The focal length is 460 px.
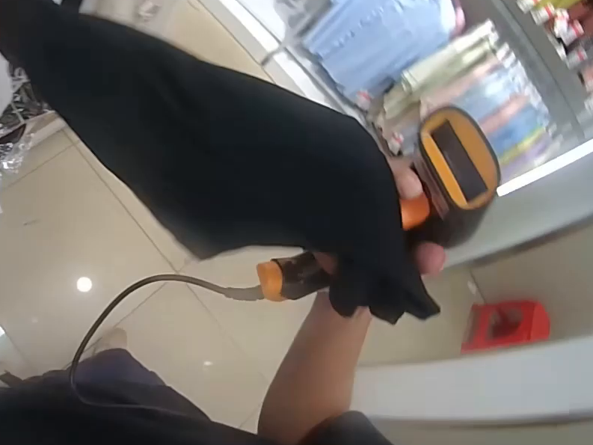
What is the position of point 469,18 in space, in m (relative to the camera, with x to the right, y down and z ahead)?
(0.695, -0.690, 1.496)

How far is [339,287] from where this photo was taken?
0.254 meters

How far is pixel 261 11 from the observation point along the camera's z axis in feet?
5.906

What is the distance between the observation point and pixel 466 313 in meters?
2.144

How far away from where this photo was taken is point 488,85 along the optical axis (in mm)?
1466

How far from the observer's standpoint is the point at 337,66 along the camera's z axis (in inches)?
69.97

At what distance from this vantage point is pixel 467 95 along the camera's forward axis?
1.518 m

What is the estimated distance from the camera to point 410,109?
164.9 cm

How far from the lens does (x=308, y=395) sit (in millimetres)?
412

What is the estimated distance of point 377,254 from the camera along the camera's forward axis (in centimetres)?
25.9
